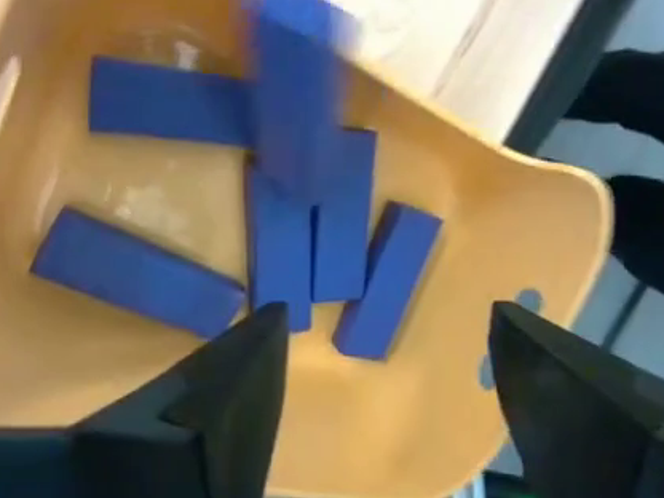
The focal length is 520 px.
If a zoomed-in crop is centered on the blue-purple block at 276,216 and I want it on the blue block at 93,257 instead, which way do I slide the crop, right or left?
left
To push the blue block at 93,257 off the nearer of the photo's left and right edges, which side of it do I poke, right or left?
right
